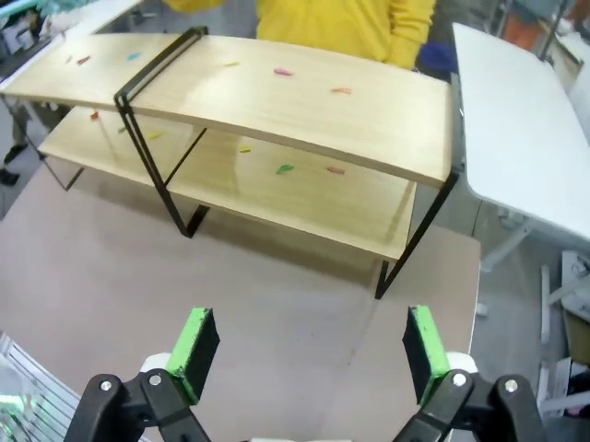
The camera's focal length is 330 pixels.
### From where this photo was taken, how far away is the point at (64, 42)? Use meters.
0.531 m.

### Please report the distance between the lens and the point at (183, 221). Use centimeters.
69.2 cm.

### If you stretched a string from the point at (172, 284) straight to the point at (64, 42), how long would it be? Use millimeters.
600 mm.

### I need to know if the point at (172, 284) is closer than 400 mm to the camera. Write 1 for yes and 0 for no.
0

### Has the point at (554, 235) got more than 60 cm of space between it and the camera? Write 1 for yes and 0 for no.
1

